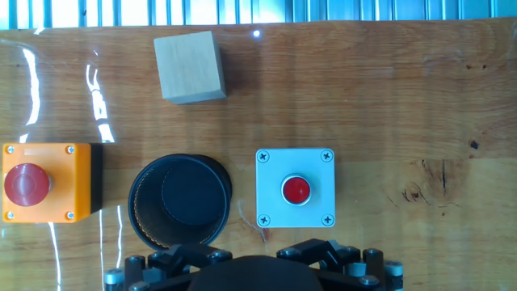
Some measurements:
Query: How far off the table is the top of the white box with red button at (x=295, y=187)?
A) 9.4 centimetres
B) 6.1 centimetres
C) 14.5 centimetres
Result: A)
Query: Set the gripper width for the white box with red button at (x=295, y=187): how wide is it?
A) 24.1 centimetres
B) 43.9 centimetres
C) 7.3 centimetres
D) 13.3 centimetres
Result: C)
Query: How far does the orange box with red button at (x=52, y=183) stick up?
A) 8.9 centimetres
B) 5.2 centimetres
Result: A)
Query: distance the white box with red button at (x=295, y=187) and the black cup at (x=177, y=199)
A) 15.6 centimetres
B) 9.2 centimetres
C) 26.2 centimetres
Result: A)
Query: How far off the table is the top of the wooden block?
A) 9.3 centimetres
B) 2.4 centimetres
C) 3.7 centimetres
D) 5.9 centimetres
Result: D)
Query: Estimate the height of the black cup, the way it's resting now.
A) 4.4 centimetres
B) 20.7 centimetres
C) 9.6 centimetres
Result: C)
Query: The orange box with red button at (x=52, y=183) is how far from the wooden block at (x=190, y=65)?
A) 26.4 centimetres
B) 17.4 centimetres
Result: B)
